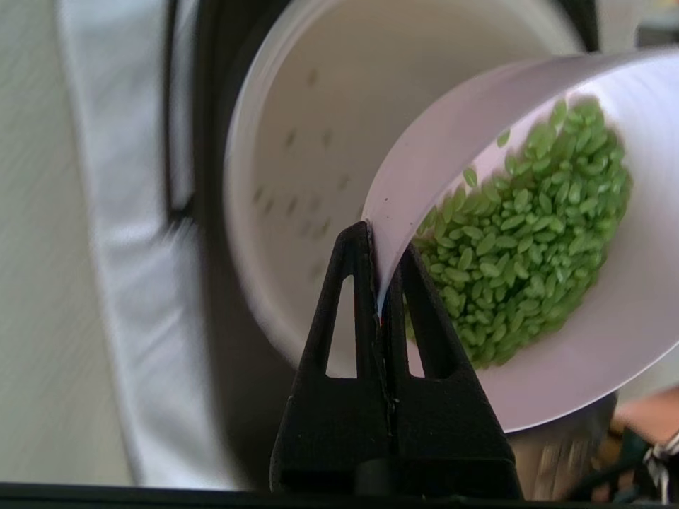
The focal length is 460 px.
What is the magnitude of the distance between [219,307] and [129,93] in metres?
0.205

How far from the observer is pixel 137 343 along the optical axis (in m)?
0.360

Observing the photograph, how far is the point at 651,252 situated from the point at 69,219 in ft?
1.166

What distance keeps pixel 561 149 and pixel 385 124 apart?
207 millimetres

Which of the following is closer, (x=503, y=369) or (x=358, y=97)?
(x=503, y=369)

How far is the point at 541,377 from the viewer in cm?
17.6

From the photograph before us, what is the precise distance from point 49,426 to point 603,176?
391mm

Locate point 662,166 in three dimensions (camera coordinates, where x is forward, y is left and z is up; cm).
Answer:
(15.9, -10.9, 3.0)

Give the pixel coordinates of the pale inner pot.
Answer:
(268, 213)

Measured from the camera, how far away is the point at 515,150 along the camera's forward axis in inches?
6.29

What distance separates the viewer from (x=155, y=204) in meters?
0.353

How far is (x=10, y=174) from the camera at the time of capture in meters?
0.317

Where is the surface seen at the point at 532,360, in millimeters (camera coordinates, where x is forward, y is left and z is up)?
(179, -75, -41)

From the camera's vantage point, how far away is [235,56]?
0.213m

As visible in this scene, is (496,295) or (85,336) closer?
(496,295)

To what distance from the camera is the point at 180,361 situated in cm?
37.3

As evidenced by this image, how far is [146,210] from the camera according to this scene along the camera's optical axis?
1.153 ft
